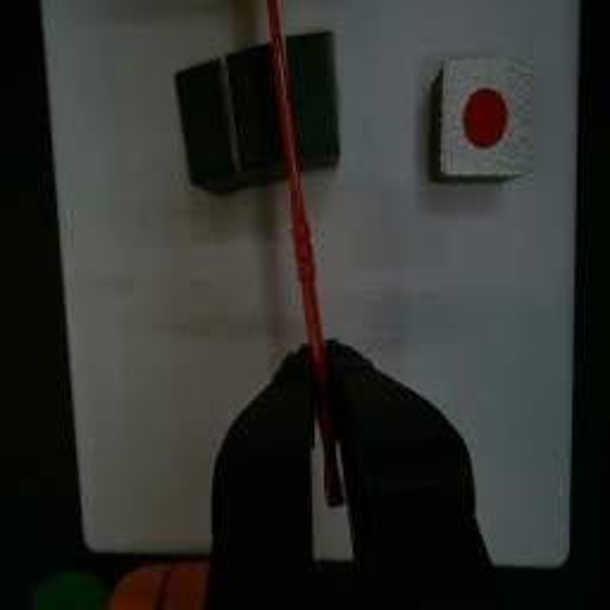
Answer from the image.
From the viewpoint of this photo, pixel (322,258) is 180 mm away.
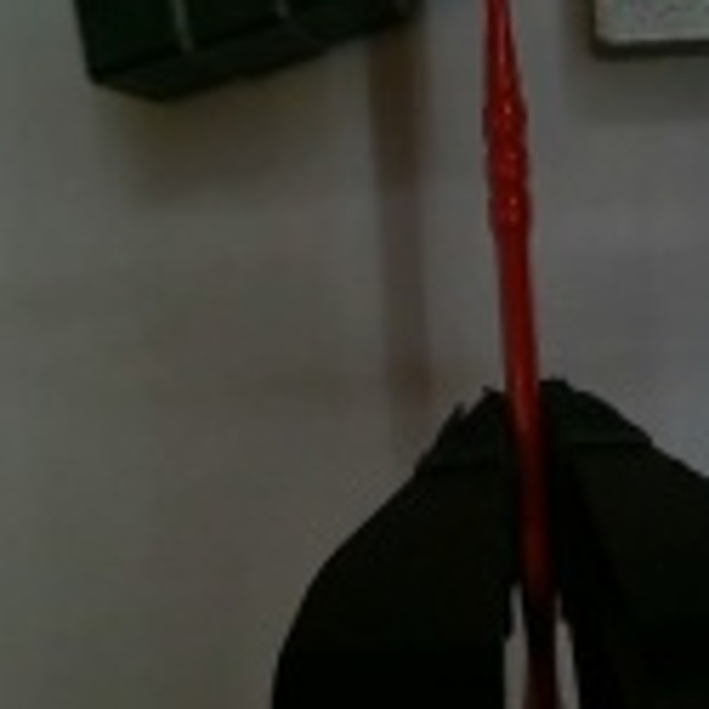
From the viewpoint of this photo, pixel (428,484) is 102 mm away.
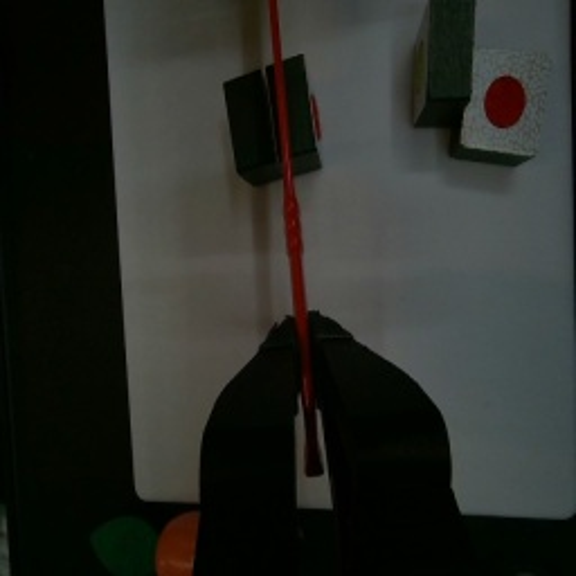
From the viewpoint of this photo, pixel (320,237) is 194 mm away.
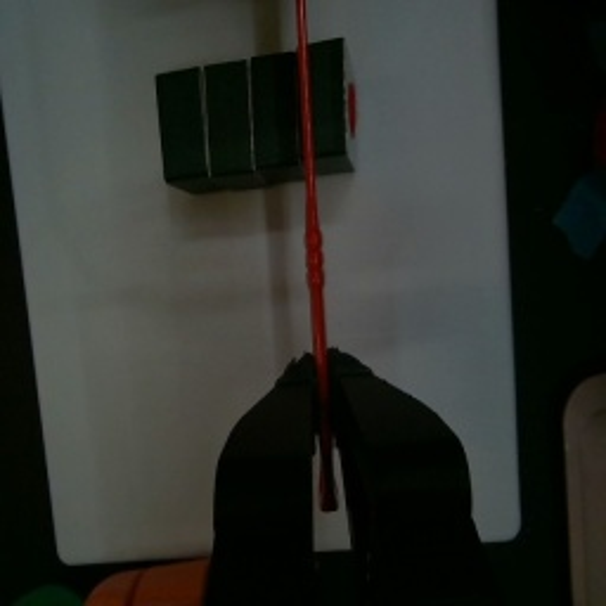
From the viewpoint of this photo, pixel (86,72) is 188 mm away.
